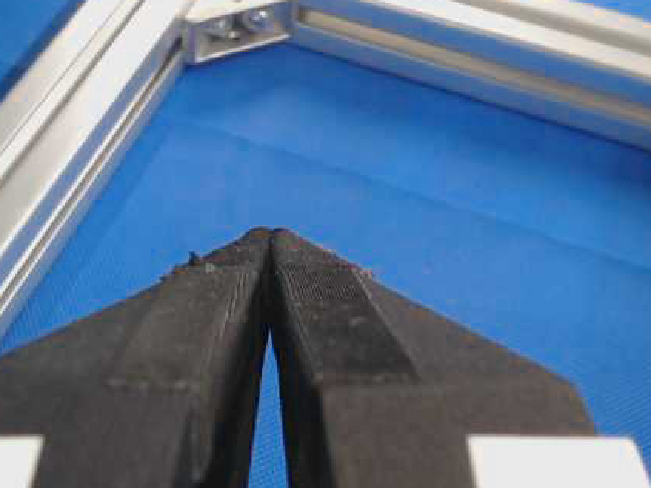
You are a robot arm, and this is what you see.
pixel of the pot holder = no pot holder in view
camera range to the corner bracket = 0.335 m
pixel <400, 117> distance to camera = 0.326 m
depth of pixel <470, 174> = 0.312 m
